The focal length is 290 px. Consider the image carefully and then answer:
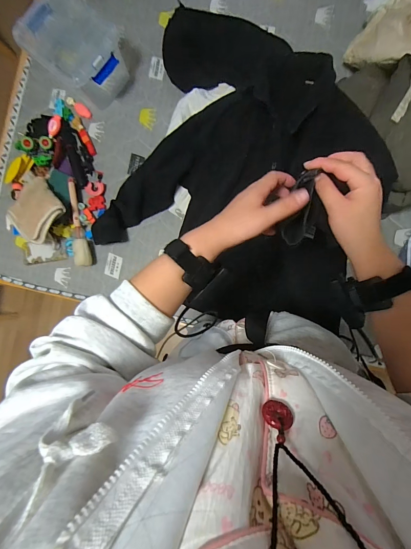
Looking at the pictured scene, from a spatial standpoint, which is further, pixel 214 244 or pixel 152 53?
pixel 152 53

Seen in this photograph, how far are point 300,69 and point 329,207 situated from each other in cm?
46.2

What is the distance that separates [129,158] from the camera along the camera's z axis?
90.1 centimetres

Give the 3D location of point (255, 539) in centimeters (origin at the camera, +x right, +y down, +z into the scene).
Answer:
(2.2, 11.8, 12.8)

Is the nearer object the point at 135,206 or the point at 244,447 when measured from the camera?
the point at 244,447

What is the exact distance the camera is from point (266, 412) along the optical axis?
0.190m

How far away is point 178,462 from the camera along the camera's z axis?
152 millimetres

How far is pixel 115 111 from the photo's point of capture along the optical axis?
2.995 ft

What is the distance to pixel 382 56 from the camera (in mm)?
678

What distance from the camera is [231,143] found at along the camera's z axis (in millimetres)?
740

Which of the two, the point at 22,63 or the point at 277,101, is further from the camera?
the point at 22,63

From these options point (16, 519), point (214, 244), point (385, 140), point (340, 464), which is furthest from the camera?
point (385, 140)

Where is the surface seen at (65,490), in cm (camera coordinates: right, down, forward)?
(-6.5, 10.0, 13.3)

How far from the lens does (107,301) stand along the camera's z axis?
30.4 centimetres

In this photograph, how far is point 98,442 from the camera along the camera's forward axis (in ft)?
0.500

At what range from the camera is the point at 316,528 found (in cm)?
13.0

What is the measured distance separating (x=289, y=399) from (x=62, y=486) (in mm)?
144

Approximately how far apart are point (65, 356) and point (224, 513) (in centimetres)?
18.4

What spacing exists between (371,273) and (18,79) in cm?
118.8

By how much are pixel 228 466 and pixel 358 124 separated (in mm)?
680

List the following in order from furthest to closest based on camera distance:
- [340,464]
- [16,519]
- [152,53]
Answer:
1. [152,53]
2. [340,464]
3. [16,519]

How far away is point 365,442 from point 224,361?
11.0cm

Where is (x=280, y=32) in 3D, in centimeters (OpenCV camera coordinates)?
(21.9, -70.7, 84.6)
